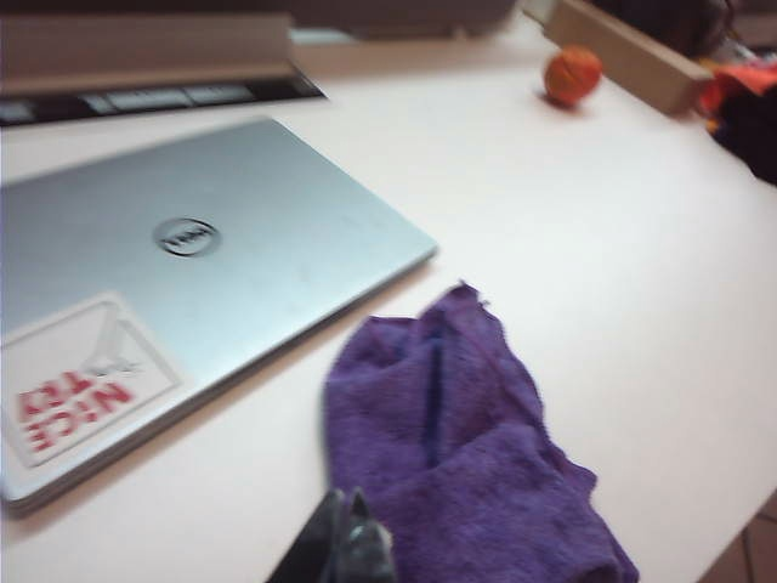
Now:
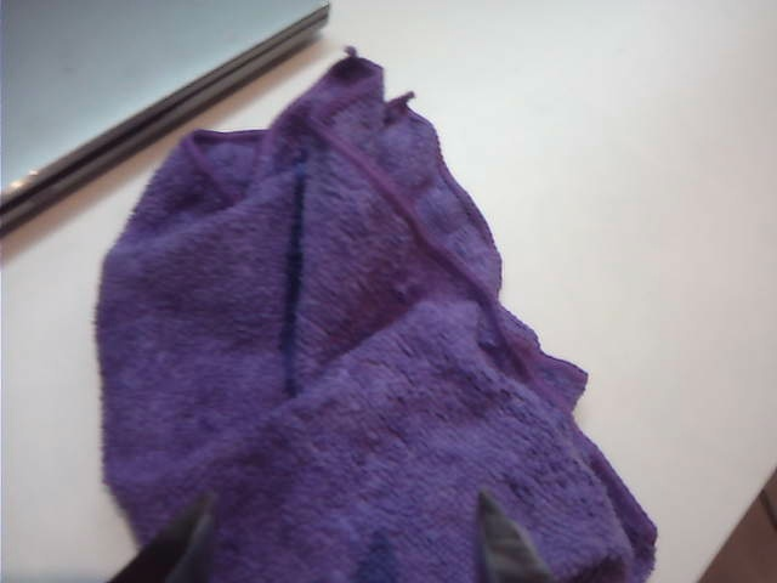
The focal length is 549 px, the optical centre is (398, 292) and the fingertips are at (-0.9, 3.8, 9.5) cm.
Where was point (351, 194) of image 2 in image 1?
[471, 359]
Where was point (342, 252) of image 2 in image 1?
[465, 389]
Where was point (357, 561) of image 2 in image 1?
[476, 552]
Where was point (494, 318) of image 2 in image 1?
[542, 436]
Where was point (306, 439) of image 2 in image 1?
[448, 486]
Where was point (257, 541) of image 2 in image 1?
[425, 536]
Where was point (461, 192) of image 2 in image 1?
[519, 363]
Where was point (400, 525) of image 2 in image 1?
[497, 538]
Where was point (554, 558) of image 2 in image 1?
[580, 560]
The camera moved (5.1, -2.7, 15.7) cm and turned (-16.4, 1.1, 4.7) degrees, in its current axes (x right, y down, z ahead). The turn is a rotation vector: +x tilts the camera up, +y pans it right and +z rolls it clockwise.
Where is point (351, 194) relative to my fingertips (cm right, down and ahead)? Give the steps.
Match in image 1: (471, 359)
Lens distortion: small
Corrected for the turn = (471, 359) rotated by (16.4, -1.1, -4.7) degrees = (460, 195)
Parallax in x = 460 - 351 = 109 px
Pixels from centre = 460 - 398 = 62 px
Depth = (focal length * move right - pixels from centre * move ahead) / parallax = (549 * 5.1 - 62 * 15.7) / 109 = (2799.9 - 973.4) / 109 = 1826.5 / 109 = 16.8 cm
Right of the camera = (x - centre x) * depth / focal length = (351 - 398) * 16.8 / 549 = -1.4 cm
Down from the camera = (y - centre y) * depth / focal length = (194 - 292) * 16.8 / 549 = -3.0 cm
From the fingertips = (right, down, depth) - fingertips = (-1.4, -3.0, 16.8) - (-0.9, 3.8, 9.5) = (-0.5, -6.8, 7.3) cm
If I closed now, would that point be between the fingertips? no
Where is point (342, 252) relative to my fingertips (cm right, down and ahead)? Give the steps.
Match in image 1: (465, 389)
Lens distortion: small
Corrected for the turn = (465, 389) rotated by (16.4, -1.1, -4.7) degrees = (455, 225)
Parallax in x = 455 - 342 = 113 px
Pixels from centre = 455 - 398 = 57 px
Depth = (focal length * move right - pixels from centre * move ahead) / parallax = (549 * 5.1 - 57 * 15.7) / 113 = (2799.9 - 894.9) / 113 = 1905 / 113 = 16.9 cm
Right of the camera = (x - centre x) * depth / focal length = (342 - 398) * 16.9 / 549 = -1.7 cm
Down from the camera = (y - centre y) * depth / focal length = (252 - 292) * 16.9 / 549 = -1.2 cm
From the fingertips = (right, down, depth) - fingertips = (-1.7, -1.2, 16.9) - (-0.9, 3.8, 9.5) = (-0.8, -5.0, 7.4) cm
If I closed now, would that point be between the fingertips? no
